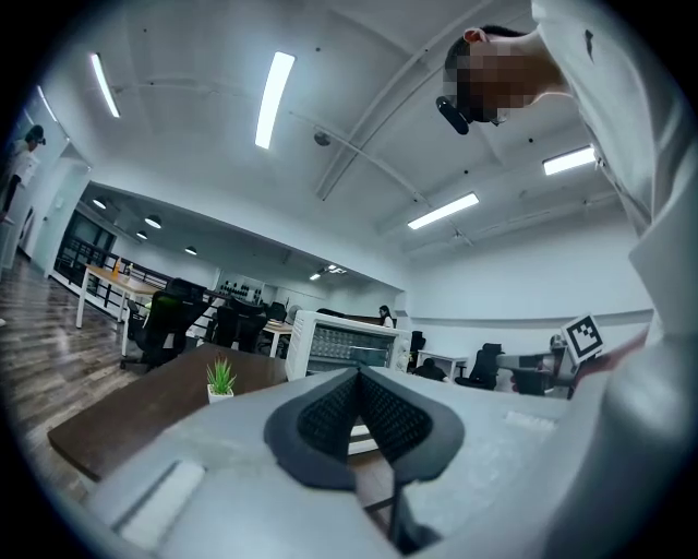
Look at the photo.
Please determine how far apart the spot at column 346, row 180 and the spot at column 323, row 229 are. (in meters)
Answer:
1.021
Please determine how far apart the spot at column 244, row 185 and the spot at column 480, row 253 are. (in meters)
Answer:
4.561
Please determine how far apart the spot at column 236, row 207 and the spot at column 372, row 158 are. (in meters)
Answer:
2.344
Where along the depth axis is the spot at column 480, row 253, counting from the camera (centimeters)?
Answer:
265.3
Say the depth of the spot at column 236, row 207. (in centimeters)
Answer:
237.1
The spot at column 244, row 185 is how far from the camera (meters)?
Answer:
2.421
